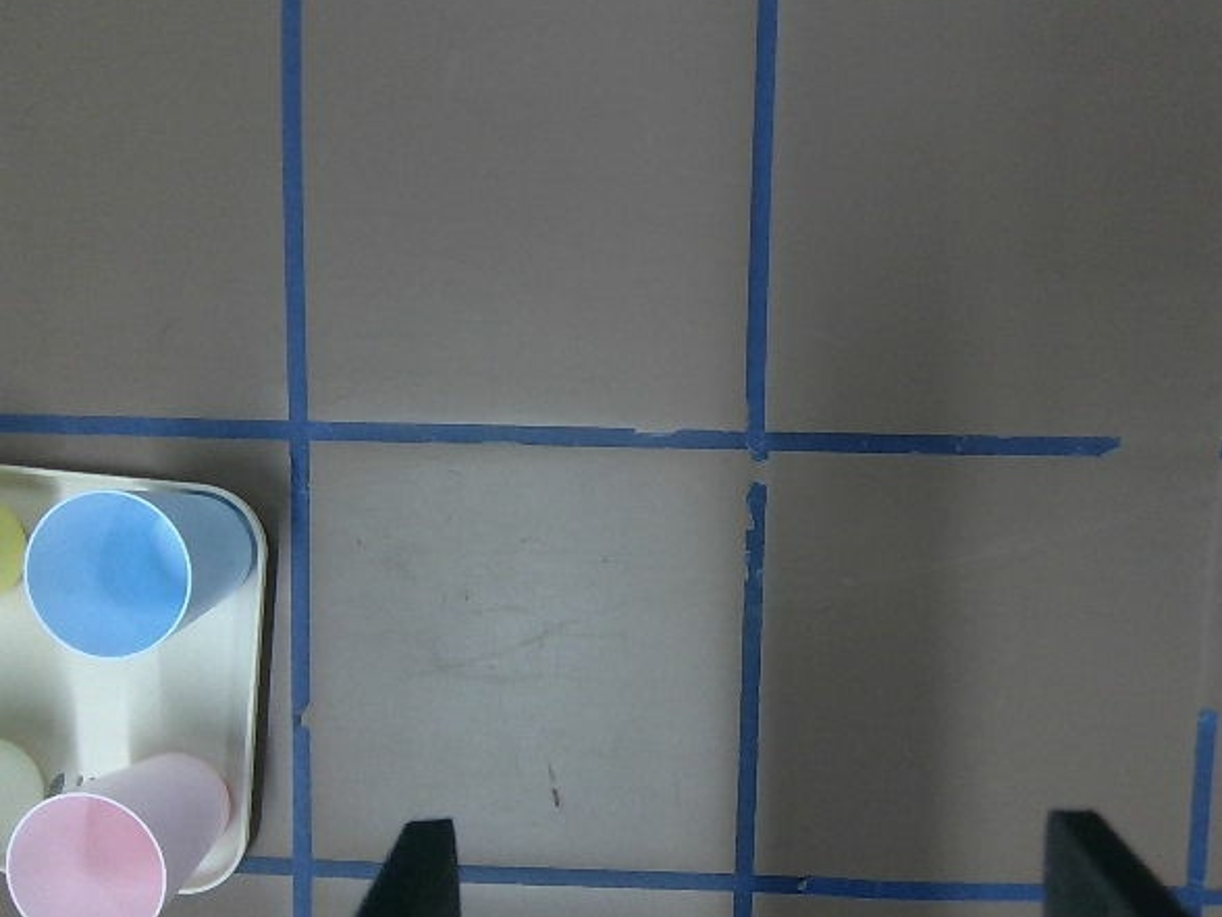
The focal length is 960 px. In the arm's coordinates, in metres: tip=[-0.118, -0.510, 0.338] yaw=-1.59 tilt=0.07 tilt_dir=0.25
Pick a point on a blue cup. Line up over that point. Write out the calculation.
Blue cup: at (115, 572)
Where the gripper would land: (712, 567)
Offset right in the image ≈ -0.299 m
Offset up in the image ≈ 0.007 m
Image right, in the arm's axes = (cos(yaw), sin(yaw)) = (cos(-1.59), sin(-1.59)) = (-0.019, -1.000)
Image up, in the arm's axes = (-sin(yaw), cos(yaw)) = (1.000, -0.019)
Move = offset right × image right + offset up × image up = -0.299 × (-0.019, -1.000) + 0.007 × (1.000, -0.019) = (0.013, 0.299) m
Goal = tip + move = (-0.118, -0.510) + (0.013, 0.299) = (-0.105, -0.211) m
Distance to move = √(0.013² + 0.299²) = 0.299 m
Lined up before the move (within 0.02 m)? 0.299 ≥ 0.02, so no
